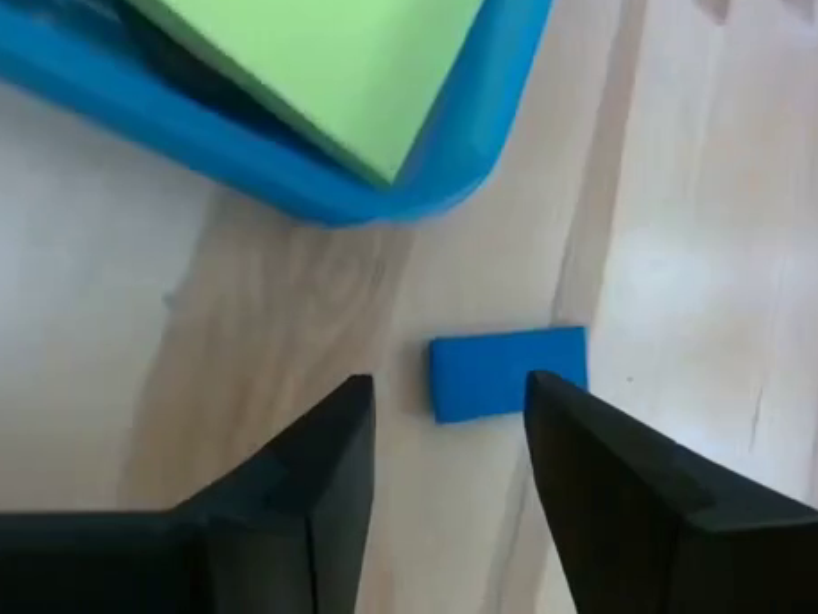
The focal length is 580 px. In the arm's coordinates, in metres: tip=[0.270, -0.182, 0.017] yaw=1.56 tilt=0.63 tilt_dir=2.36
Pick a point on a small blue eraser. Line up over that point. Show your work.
Small blue eraser: pixel (507, 373)
Where the gripper would land: (389, 391)
Error right in the picture ~ 0.029 m
Error up in the picture ~ 0.003 m
Picture right, in the arm's axes = (cos(yaw), sin(yaw)) = (cos(1.56), sin(1.56)) = (0.011, 1.000)
Picture up, in the arm's axes = (-sin(yaw), cos(yaw)) = (-1.000, 0.011)
Move = error right * picture right + error up * picture up = 0.029 * (0.011, 1.000) + 0.003 * (-1.000, 0.011) = (-0.003, 0.029) m
Goal = tip + move = (0.270, -0.182) + (-0.003, 0.029) = (0.267, -0.153) m
Length of the move = sqrt((-0.003)**2 + 0.029**2) = 0.029 m
Already lined up (within 0.02 m)? 0.029 >= 0.02, so no
